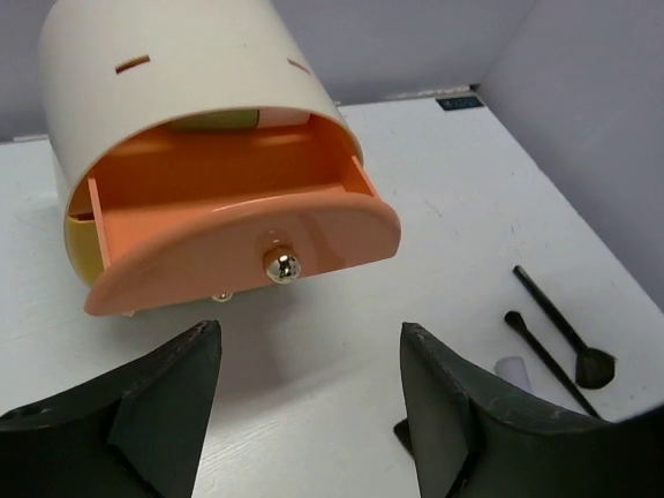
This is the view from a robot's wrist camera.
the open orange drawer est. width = 18.9 cm
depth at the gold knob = 27.0 cm
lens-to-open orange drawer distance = 23.7 cm
